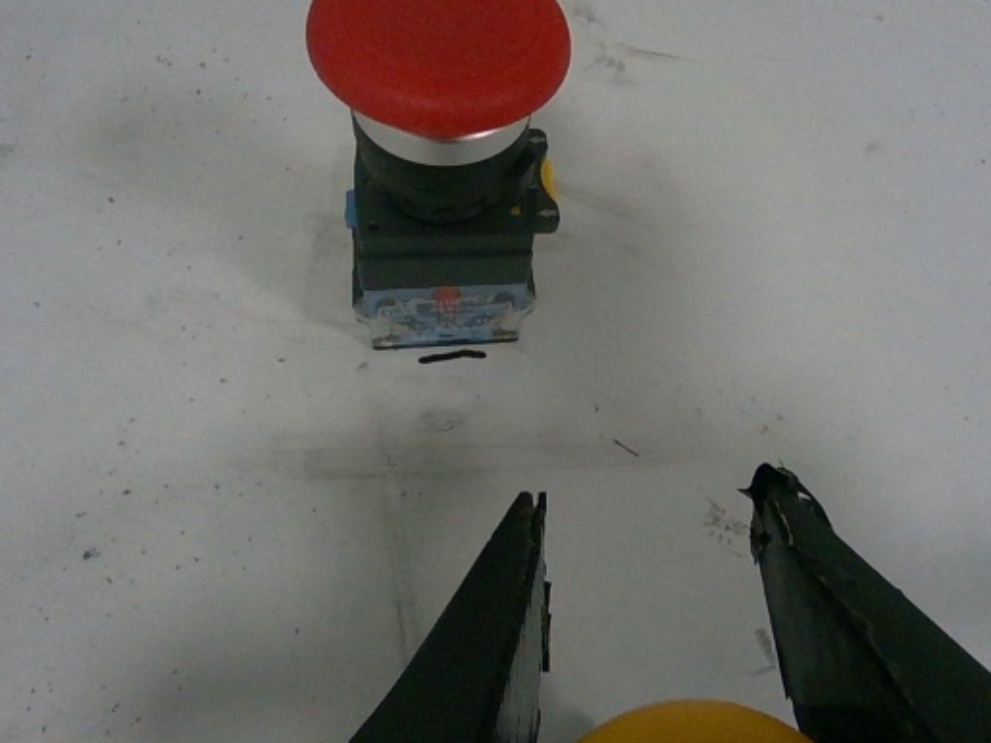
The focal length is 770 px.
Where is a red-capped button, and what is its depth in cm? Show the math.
Pixel: (437, 39)
Endpoints: (306, 39), (568, 39)
Size in pixels = 568 - 306 = 262 px
Actual size ≈ 3.7 cm
Depth = focal length * actual size / size in pixels = 770 * 3.7 / 262 = 10.9 cm
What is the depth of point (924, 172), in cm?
21.7
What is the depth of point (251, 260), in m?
0.173
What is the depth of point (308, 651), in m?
0.137
